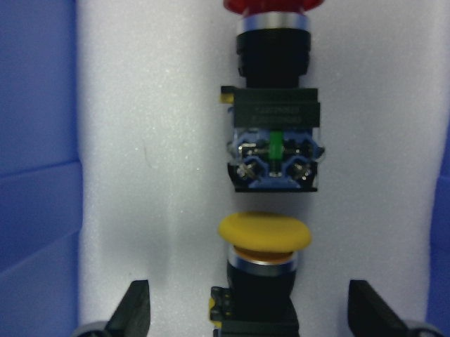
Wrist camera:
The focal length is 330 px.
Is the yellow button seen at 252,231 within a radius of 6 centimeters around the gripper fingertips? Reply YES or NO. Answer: YES
